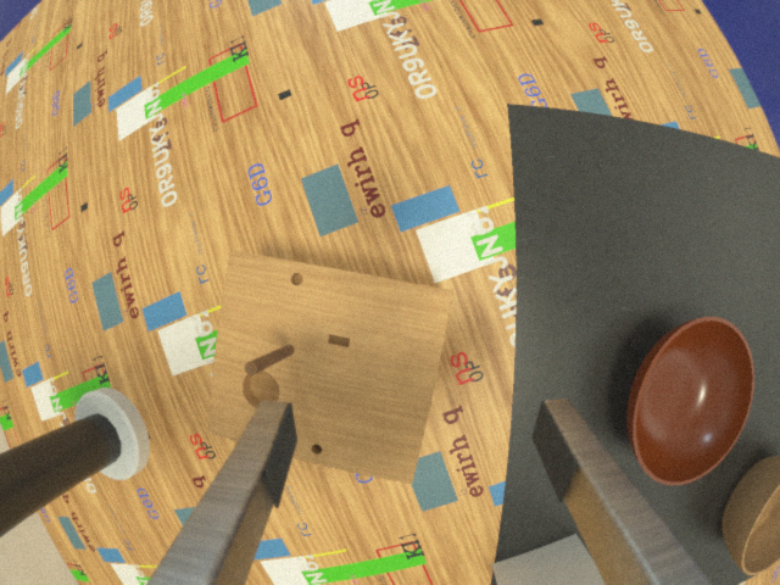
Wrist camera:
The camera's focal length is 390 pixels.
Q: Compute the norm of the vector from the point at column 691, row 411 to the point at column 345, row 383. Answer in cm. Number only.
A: 30
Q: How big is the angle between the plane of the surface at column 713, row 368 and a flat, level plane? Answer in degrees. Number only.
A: 43
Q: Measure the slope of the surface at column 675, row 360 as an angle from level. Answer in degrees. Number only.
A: 4
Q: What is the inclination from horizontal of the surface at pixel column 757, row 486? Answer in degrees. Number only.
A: 77
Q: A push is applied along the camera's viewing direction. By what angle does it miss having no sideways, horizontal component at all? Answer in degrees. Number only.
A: 3
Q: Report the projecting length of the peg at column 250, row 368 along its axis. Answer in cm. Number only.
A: 5
